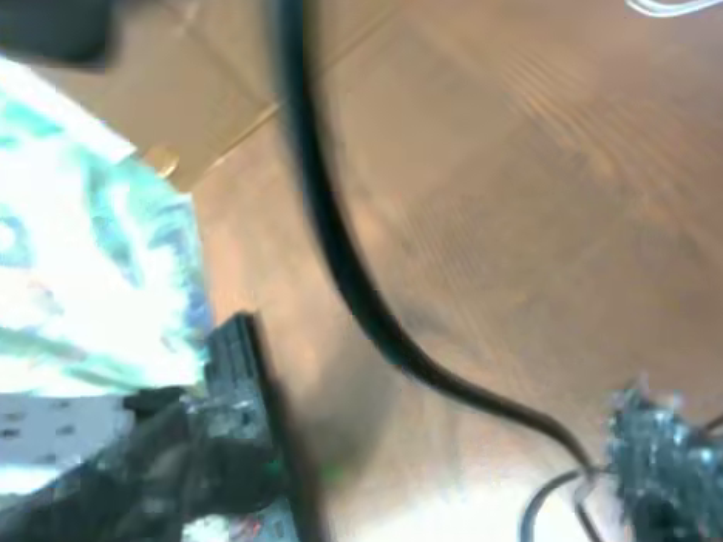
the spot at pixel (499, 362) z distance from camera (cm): 40.5
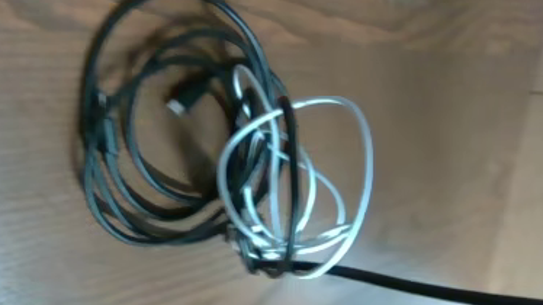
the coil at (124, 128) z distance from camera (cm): 24.5
